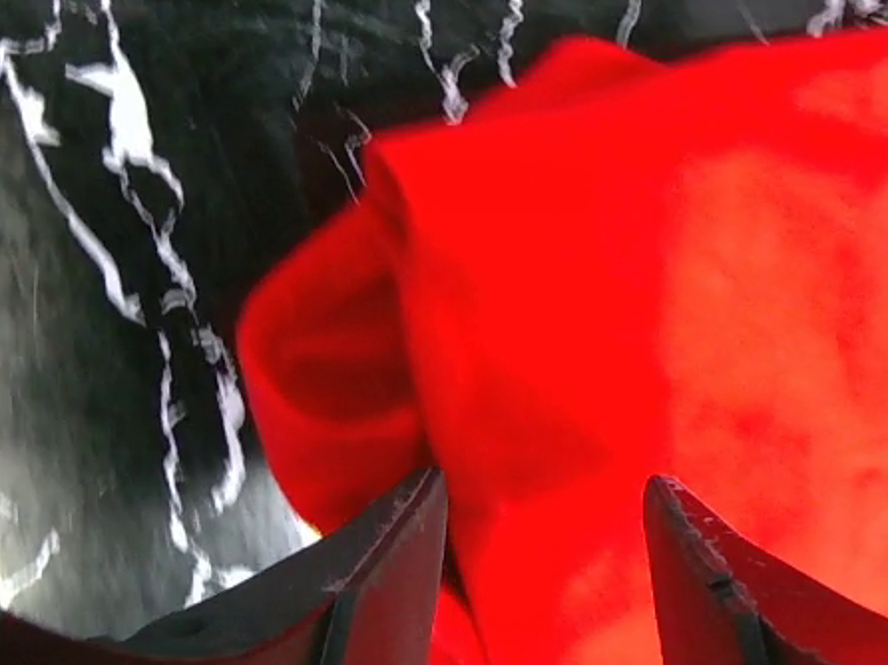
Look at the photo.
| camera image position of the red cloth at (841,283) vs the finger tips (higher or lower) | higher |
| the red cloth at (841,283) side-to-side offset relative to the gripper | 7 cm to the right |
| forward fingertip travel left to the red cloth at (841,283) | 5 cm |
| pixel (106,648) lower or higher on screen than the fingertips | lower |
